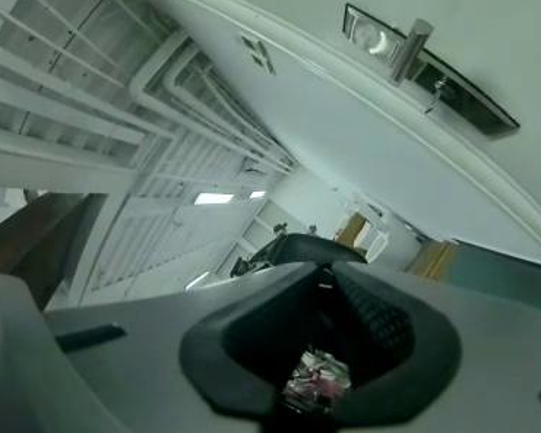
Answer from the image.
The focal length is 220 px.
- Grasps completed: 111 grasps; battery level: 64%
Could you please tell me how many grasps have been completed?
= 111 grasps
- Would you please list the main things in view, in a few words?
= Black gripper, white ceiling with beams, ceiling lights, pale walls, door handle
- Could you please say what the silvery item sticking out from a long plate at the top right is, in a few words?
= A metal door handle
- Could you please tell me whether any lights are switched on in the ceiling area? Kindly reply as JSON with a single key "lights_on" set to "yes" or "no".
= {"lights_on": "yes"}
- I'd like the distance from the camera to the point at <427, 69>. Report lengths in meters. Just the number.
= 0.220
- What is the distance between the camera and the spot at pixel <130, 249>, in meters? Just the number.
= 2.808
